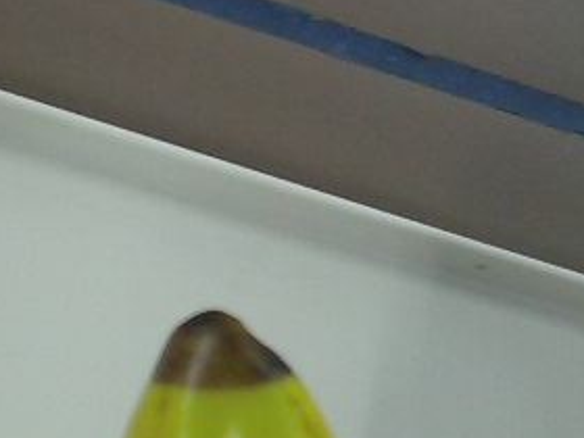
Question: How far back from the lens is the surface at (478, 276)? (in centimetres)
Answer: 27.0 centimetres.

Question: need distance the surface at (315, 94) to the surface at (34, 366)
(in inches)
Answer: 4.1 inches.

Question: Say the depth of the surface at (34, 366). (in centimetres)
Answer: 23.5 centimetres.

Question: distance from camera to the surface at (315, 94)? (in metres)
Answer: 0.266 metres.

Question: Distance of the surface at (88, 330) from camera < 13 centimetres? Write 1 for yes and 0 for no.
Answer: 0

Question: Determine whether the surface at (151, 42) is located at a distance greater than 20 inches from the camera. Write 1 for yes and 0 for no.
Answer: 0

